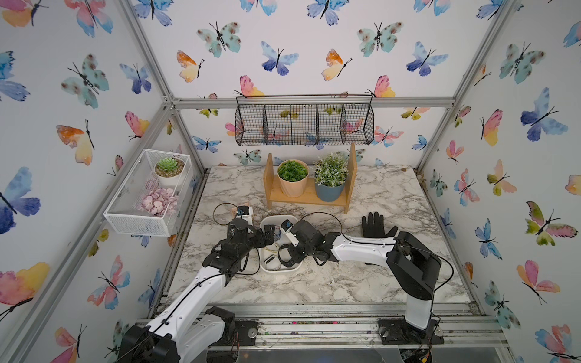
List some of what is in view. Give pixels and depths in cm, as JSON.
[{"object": "wooden shelf stand", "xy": [274, 196], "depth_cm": 102.2}, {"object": "pink pot green plant", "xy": [292, 174], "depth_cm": 94.6}, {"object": "blue pot white-green plant", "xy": [330, 173], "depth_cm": 89.8}, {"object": "pink artificial flowers", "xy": [160, 202], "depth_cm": 63.4}, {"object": "succulent in white pot", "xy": [168, 170], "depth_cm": 72.5}]
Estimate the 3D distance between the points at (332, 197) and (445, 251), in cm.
50.8
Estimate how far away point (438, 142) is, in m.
1.089
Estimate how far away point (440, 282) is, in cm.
86.2
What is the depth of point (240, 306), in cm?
82.8
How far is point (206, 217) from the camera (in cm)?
104.1
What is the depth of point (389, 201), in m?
1.099
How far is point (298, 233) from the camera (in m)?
0.705
